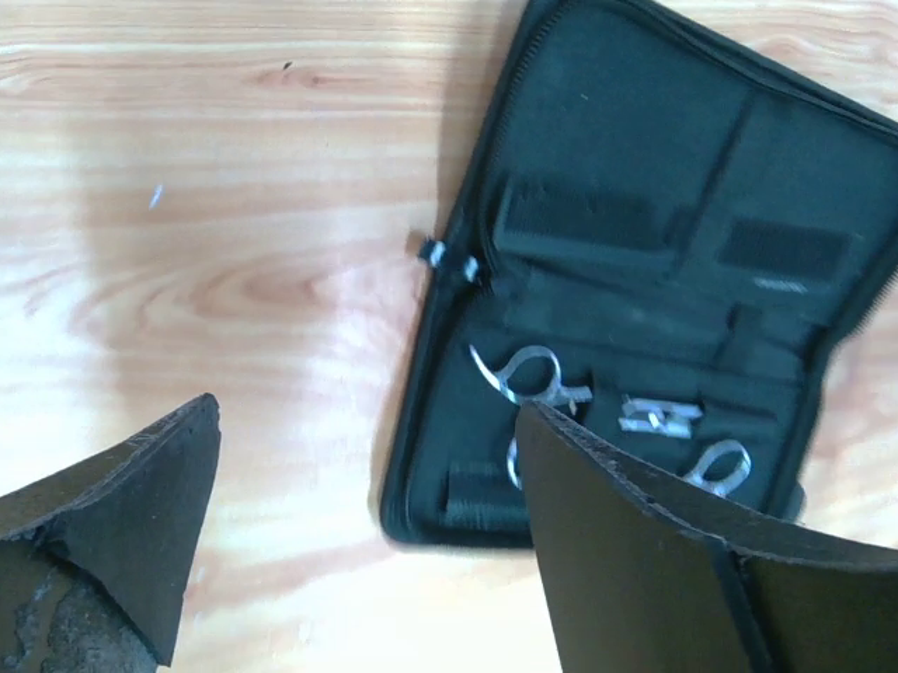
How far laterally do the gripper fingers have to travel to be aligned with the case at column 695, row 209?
0.129 m right
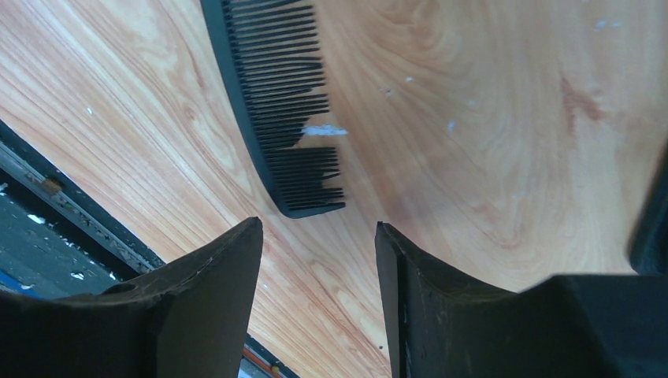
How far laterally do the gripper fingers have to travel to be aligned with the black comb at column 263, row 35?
0.017 m left
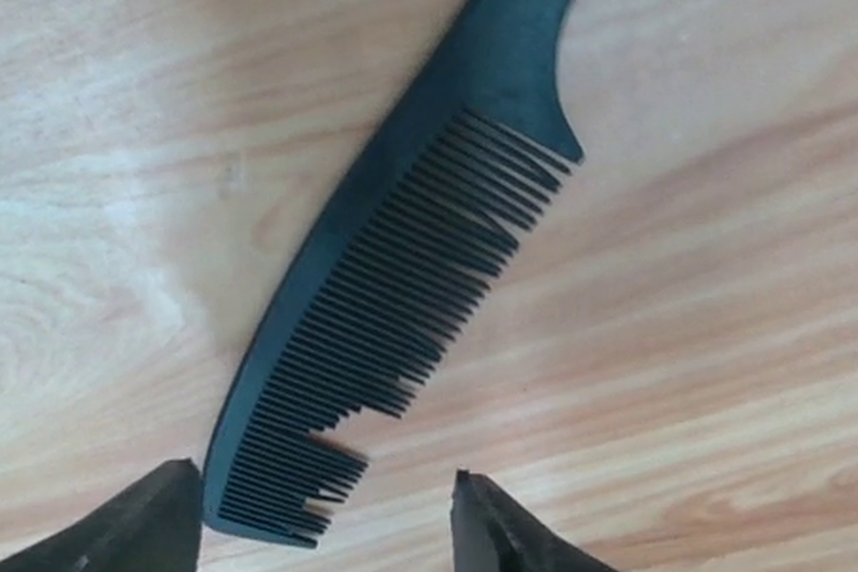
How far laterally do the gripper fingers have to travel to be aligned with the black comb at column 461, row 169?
0.024 m right
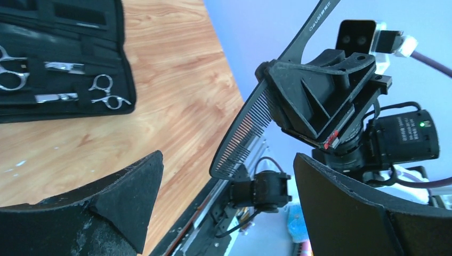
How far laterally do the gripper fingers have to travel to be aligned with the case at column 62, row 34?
0.230 m left
